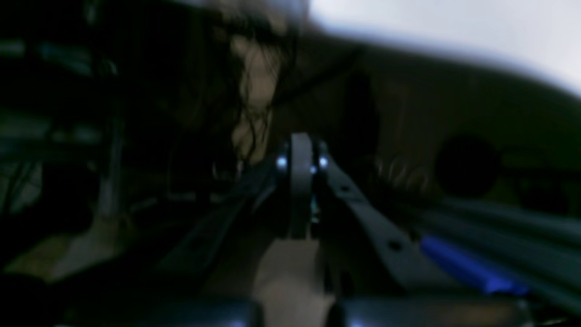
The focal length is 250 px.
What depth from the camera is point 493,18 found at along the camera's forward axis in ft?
0.539

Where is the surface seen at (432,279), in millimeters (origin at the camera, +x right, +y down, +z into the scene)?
(31, 25, 55)

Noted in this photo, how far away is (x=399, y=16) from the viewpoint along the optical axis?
0.534 feet

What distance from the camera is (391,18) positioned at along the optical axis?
0.163m

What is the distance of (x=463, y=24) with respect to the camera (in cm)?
16.4

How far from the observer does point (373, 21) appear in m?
0.162

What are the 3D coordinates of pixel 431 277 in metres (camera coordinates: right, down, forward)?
(0.031, 0.025, 0.055)

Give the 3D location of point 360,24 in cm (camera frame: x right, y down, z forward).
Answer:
(4.3, -9.3, 16.2)

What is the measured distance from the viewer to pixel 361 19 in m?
0.162

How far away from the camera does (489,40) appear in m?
0.164

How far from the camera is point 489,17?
16.4cm

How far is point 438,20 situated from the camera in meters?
0.163
